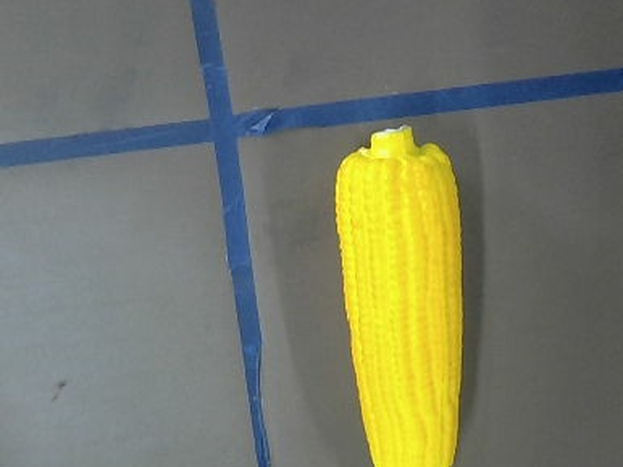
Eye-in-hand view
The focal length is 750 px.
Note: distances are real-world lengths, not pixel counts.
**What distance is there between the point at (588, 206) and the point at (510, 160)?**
roughly 42mm

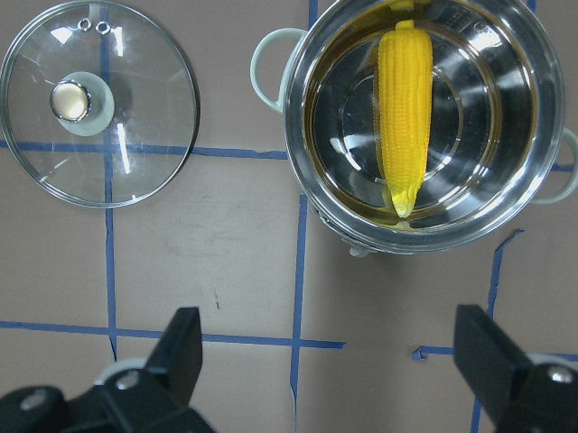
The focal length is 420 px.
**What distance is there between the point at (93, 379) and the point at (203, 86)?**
roughly 407mm

